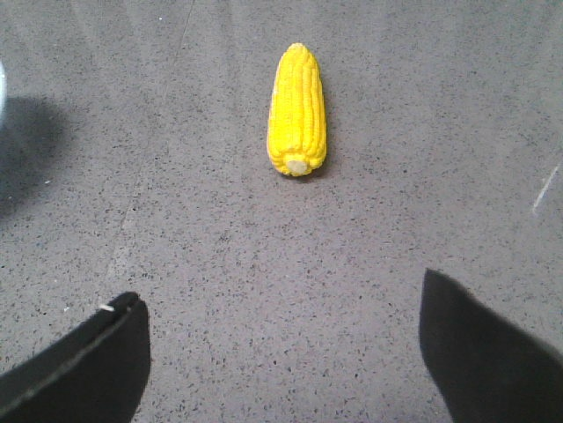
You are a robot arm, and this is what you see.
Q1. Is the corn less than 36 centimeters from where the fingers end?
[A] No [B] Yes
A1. [B]

